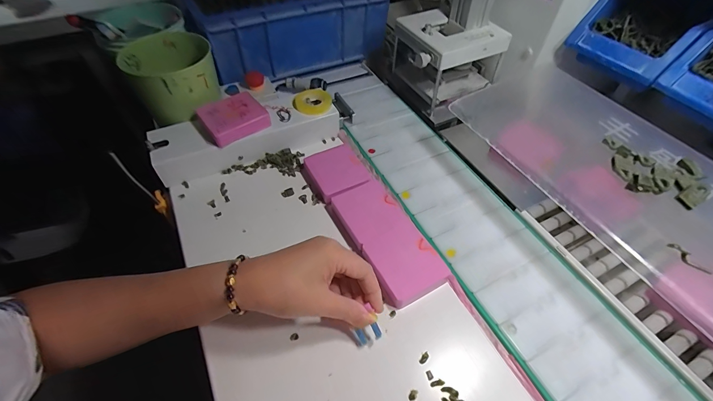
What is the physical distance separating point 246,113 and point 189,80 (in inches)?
3.22

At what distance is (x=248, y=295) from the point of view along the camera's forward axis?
27.2cm

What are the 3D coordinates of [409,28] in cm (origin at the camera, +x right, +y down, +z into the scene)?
(8.3, -27.0, 53.8)

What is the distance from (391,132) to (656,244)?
0.36 meters

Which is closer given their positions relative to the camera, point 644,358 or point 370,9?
point 644,358

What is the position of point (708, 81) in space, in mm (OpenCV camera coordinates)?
(374, -126, 364)

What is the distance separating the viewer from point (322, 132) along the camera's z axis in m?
0.51

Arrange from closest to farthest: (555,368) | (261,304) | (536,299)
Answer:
1. (261,304)
2. (555,368)
3. (536,299)

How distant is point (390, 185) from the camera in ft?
1.52

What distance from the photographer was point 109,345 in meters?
0.30

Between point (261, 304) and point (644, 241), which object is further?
point (644, 241)

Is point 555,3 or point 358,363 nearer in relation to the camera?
point 358,363

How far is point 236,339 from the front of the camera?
0.34m

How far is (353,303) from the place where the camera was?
0.31 meters

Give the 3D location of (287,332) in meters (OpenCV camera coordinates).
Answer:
(-0.069, 0.131, 0.342)

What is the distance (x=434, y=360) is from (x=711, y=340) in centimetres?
28.2

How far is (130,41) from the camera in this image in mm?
477

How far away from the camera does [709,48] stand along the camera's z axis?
0.37 metres

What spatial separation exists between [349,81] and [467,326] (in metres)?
0.48

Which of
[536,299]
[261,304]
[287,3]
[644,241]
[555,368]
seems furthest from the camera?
[287,3]

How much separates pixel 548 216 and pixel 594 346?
0.552ft

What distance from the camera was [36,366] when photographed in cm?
26.8

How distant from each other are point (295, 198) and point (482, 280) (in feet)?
0.81
